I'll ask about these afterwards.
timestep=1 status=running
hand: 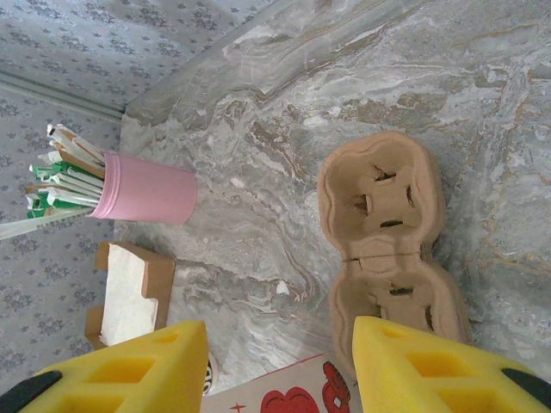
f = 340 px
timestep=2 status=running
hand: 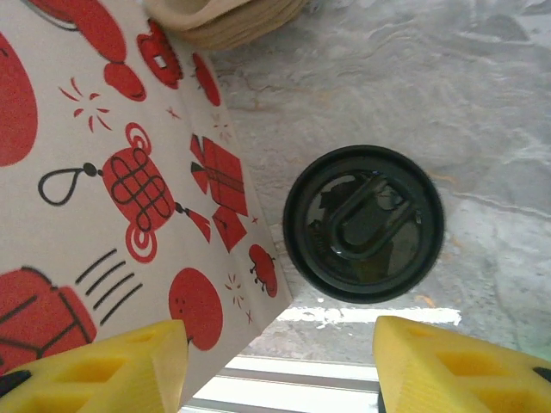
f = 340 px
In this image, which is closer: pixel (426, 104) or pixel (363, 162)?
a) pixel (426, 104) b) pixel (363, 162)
b
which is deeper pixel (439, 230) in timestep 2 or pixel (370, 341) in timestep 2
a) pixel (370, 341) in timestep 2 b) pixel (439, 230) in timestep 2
a
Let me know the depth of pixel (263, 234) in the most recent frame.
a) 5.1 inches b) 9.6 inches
b
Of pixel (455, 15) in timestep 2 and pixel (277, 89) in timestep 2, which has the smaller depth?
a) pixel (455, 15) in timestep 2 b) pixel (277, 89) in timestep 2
a
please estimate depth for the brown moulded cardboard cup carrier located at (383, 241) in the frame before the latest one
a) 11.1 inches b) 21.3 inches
a
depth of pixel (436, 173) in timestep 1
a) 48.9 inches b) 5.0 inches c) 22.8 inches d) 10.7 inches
d
